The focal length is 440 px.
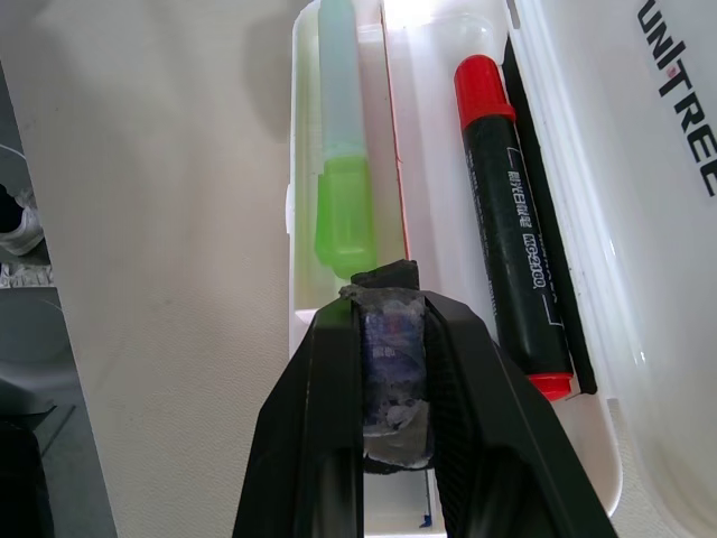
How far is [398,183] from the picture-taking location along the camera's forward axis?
164mm

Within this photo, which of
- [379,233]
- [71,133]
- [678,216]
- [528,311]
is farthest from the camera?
[71,133]

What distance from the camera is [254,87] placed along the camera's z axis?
0.200m

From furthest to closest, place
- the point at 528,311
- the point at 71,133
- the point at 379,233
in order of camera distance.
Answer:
the point at 71,133 > the point at 379,233 > the point at 528,311

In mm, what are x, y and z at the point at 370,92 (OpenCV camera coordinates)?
(7, -75, 185)

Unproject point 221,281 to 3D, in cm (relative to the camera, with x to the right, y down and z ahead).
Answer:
(-5.0, 0.5, 16.8)

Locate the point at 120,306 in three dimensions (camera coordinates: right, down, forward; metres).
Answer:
(-0.089, 0.014, 0.168)

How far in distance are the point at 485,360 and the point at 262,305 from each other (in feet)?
0.353

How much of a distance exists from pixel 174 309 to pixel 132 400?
0.035m

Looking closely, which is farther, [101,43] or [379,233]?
[101,43]

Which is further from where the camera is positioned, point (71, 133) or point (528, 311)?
point (71, 133)

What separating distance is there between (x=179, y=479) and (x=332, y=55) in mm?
160

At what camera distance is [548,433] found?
0.061 m

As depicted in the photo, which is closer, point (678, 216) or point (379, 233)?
point (678, 216)

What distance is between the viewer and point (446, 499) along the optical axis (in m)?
0.072

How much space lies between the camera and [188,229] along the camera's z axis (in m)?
0.177

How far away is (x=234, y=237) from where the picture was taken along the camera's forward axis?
17.4cm

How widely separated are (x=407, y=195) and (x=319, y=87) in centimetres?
5.6

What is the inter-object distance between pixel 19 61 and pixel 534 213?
0.256 metres

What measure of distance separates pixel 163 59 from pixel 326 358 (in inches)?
7.96

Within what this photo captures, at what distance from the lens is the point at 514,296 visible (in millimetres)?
132

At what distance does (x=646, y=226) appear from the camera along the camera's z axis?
10.6cm

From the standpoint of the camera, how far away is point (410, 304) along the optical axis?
0.088 metres
